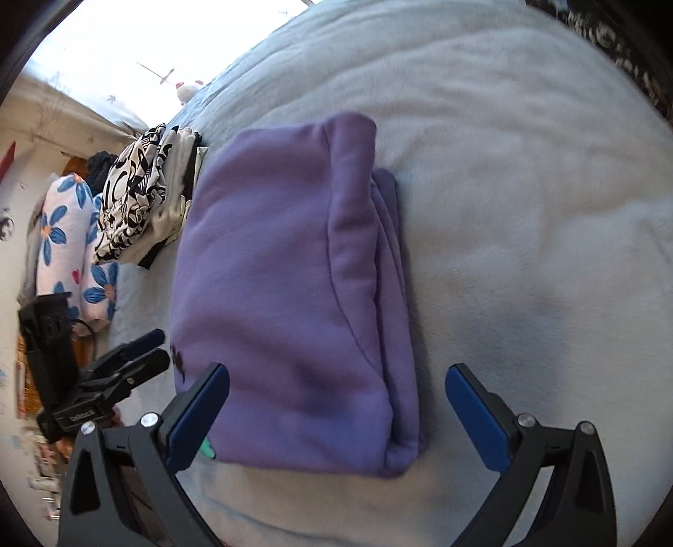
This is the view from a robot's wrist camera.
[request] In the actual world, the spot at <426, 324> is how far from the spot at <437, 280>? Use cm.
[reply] That's roughly 3.3 centimeters.
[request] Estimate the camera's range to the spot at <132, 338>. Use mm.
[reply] That's 486 millimeters.
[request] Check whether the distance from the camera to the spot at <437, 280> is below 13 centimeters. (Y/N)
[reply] N.
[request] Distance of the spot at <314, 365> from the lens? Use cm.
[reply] Estimated at 14.4 centimeters.
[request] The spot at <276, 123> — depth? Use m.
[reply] 0.333 meters or so.
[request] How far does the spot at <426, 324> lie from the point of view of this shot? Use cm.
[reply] The depth is 17.4 centimeters.
